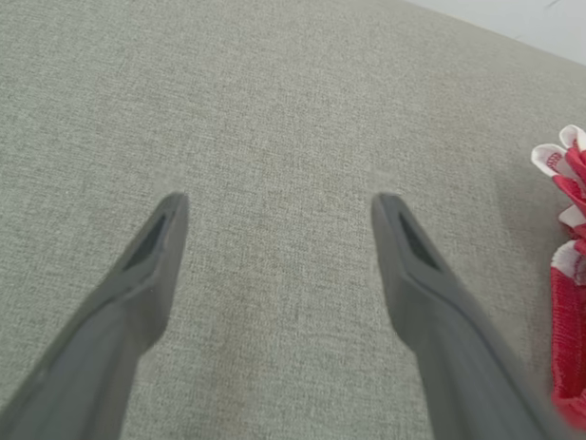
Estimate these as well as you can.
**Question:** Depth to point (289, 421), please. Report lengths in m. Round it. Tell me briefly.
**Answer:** From where the picture was taken, point (289, 421) is about 0.17m away.

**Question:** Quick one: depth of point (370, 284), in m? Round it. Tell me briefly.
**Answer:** In this image, the depth of point (370, 284) is roughly 0.21m.

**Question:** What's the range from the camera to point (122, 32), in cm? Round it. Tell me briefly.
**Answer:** The camera is separated from point (122, 32) by 24cm.

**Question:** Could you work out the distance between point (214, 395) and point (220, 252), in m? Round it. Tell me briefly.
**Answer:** distance from point (214, 395) to point (220, 252) is roughly 0.05m

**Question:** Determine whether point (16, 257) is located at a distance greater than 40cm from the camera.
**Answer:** No.

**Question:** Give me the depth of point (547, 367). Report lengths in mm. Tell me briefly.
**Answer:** Measured from the camera, point (547, 367) is 212mm away.

